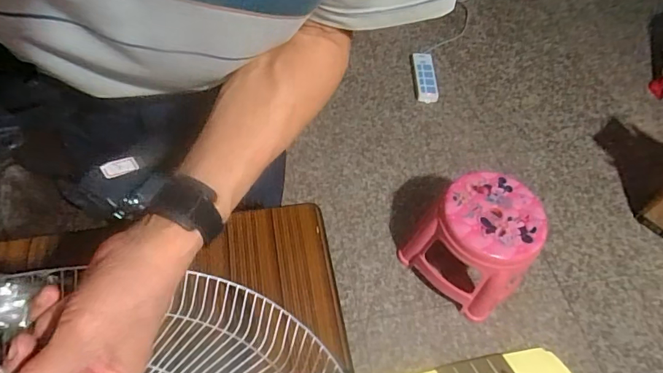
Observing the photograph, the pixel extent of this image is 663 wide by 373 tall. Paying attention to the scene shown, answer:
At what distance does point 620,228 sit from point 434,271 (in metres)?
0.63

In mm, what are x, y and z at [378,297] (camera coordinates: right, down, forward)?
(129, 306, 1213)

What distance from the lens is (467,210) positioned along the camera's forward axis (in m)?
1.08

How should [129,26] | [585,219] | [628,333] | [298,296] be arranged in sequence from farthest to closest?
[585,219] → [628,333] → [298,296] → [129,26]

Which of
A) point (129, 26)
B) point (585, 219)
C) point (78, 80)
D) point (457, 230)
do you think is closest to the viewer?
point (129, 26)

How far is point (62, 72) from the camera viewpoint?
357mm

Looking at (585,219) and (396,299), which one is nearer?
(396,299)

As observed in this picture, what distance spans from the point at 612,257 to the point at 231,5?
4.472 feet

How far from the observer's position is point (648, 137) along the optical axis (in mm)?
1460

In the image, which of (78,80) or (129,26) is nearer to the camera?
(129,26)

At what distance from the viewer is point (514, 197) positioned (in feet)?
3.65

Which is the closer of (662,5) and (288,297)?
(288,297)

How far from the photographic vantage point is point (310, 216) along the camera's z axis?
508 millimetres

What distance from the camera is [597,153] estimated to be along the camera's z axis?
147.3cm

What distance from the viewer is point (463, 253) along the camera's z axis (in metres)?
1.04

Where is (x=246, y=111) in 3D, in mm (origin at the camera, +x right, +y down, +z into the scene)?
(-68, -60, 353)

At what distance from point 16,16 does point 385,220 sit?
1.13 meters

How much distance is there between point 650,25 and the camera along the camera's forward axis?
6.056ft

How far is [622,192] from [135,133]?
4.746 ft

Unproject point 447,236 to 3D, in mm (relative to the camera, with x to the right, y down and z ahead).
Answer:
(279, 121, 1064)

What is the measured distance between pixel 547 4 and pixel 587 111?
0.59 m

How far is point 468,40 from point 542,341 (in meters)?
1.15

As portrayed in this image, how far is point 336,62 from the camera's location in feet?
1.24
